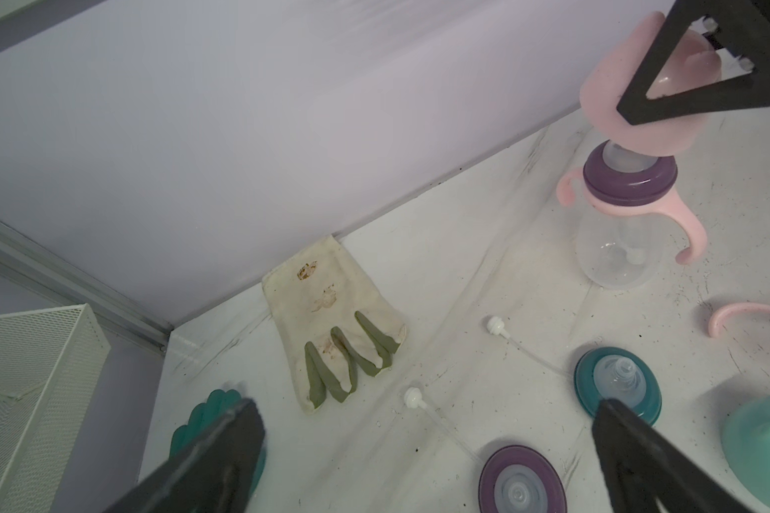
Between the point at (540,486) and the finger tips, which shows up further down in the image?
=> the point at (540,486)
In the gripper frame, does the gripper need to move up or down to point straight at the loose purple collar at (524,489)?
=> down
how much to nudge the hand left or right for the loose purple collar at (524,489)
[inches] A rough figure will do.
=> right 3
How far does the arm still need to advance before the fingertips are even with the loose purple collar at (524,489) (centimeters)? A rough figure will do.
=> 8
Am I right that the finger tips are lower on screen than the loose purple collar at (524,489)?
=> no
